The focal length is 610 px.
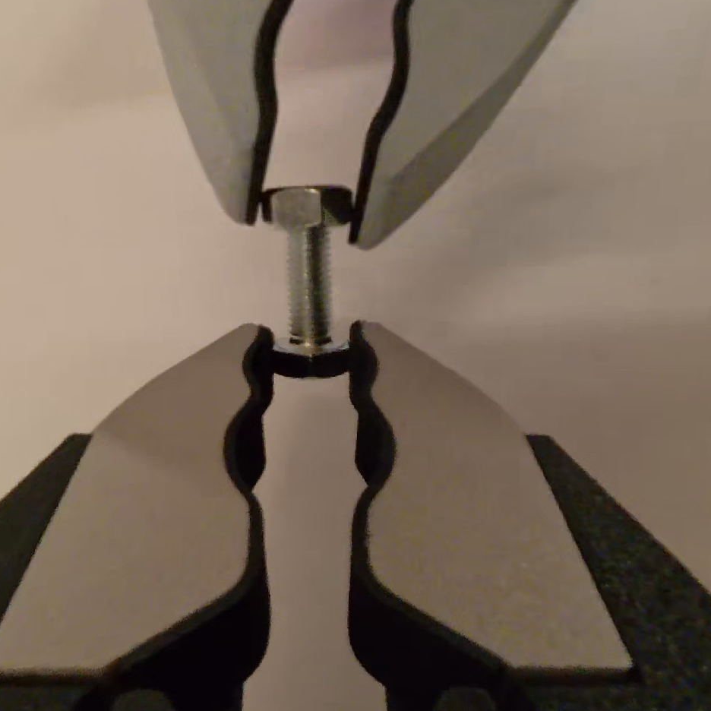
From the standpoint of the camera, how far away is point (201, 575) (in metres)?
0.071

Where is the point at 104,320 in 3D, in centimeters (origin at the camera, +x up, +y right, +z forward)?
(1.4, -10.9, 25.5)

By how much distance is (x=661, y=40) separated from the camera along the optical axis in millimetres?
204

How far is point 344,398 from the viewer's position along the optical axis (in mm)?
190

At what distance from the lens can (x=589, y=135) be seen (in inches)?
7.82

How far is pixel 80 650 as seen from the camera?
0.062 metres

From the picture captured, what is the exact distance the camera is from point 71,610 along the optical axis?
6.5 cm

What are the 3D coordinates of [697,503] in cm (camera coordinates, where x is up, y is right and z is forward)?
(-3.3, 7.5, 14.1)

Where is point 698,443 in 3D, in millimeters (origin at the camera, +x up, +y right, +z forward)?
(-21, 78, 147)

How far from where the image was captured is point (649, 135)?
0.624 feet

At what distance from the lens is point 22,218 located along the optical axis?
32.3 cm

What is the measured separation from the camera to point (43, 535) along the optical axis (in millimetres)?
75
